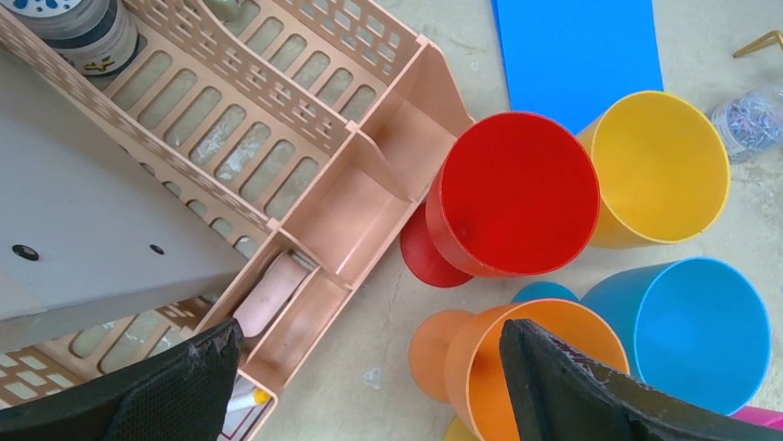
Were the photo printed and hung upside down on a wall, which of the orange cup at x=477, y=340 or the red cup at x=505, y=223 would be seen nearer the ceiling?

the orange cup

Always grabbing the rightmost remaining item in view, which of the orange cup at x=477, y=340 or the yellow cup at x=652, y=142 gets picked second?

the orange cup

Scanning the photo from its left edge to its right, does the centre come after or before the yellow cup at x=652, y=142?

before

